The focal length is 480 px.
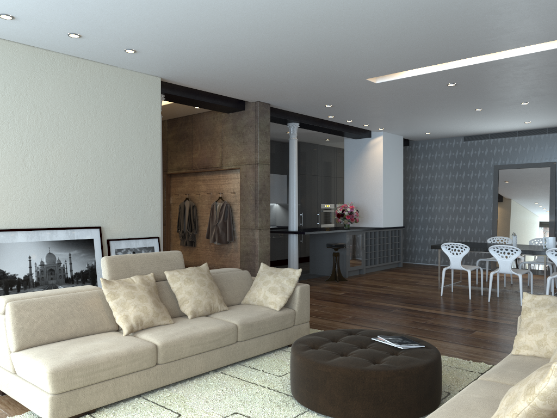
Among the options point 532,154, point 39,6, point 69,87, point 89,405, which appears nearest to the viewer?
point 89,405

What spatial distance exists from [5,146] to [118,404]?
2.91 m

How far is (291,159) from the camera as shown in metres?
8.77

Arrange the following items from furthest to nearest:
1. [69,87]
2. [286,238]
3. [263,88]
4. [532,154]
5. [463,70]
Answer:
[286,238], [532,154], [263,88], [463,70], [69,87]

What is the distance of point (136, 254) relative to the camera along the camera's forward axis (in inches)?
165

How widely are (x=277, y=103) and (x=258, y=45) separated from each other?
2.70m

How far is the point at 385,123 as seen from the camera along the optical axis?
30.9 ft

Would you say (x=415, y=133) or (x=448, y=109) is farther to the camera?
(x=415, y=133)

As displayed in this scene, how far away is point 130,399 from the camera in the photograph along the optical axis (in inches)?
132

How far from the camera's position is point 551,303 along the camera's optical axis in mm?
3217

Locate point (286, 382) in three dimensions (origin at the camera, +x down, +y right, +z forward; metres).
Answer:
(1.32, 0.06, 3.66)

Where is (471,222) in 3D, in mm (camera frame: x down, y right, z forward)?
(301, 4368, 10895)

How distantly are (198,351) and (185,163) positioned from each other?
5.36 metres

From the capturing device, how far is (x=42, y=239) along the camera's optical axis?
16.3ft

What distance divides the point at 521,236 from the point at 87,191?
8.64m

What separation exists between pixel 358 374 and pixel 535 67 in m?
4.59

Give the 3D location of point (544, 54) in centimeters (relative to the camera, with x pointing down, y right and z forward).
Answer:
(-166, 287, 520)

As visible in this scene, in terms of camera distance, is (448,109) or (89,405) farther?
(448,109)

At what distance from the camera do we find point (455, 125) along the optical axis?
31.5 ft

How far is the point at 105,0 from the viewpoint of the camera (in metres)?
3.84

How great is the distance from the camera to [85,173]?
211 inches

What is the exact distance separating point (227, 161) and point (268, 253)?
1.65 meters
